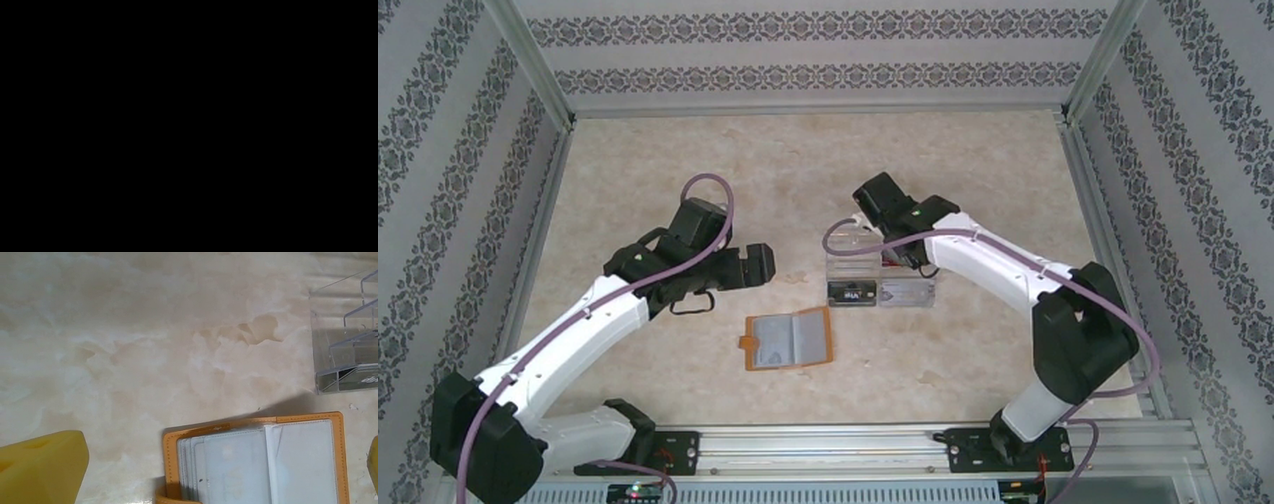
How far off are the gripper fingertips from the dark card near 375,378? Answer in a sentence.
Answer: The dark card near 375,378 sits 216 millimetres from the gripper's fingertips.
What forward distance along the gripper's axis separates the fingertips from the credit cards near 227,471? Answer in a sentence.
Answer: The fingertips would draw even with the credit cards near 227,471 after a forward move of 94 millimetres.
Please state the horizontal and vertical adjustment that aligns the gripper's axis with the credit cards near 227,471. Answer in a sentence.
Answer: To aim the arm at the credit cards near 227,471, jog it 0 millimetres left and 125 millimetres down.
